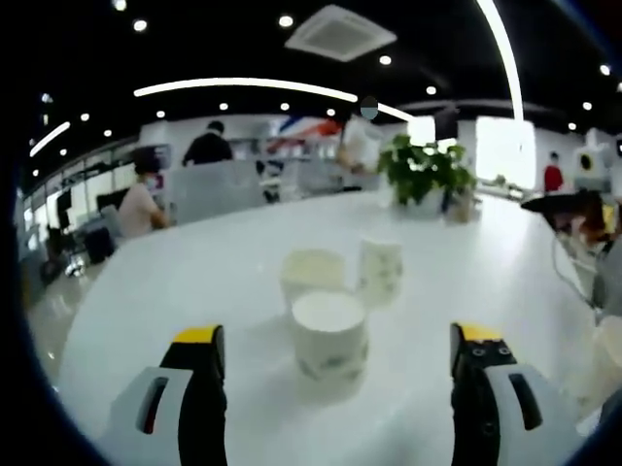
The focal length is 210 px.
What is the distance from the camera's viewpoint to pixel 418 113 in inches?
187.23

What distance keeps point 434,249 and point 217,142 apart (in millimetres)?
2232

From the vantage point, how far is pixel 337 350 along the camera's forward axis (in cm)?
12.2

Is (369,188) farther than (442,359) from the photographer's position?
Yes

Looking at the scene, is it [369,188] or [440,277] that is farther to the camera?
[369,188]

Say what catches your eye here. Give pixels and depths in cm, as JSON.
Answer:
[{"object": "wide cup", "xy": [313, 275], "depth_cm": 19.8}, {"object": "tall cup", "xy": [380, 271], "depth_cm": 25.5}, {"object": "plant", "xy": [422, 170], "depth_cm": 61.6}]

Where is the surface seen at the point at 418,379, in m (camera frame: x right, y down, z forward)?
(0.081, 0.131, 0.148)

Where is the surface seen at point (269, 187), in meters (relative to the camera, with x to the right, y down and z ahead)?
(-0.811, -0.674, 2.600)

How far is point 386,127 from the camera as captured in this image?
566.4cm

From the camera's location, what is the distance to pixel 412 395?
13.2cm

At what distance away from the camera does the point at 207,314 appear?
0.239 meters

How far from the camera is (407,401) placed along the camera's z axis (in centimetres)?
12.7

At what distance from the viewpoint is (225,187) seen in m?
0.877

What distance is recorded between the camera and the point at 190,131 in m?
3.375

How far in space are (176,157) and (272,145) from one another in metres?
2.416

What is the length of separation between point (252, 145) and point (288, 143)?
0.979 meters

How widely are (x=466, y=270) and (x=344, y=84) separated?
4.901 meters

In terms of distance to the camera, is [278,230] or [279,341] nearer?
[279,341]
